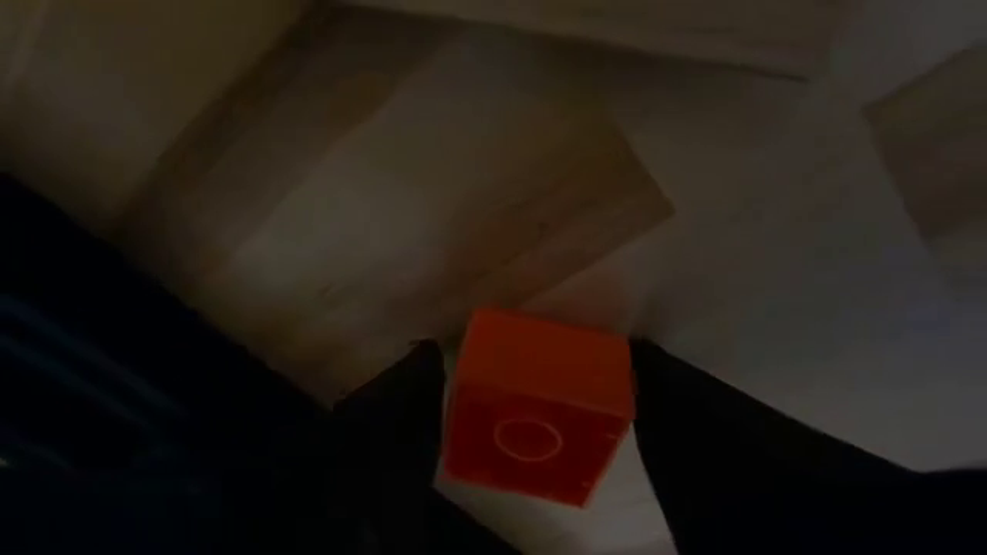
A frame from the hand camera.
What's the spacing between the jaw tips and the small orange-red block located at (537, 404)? About 0.9 in straight-line.
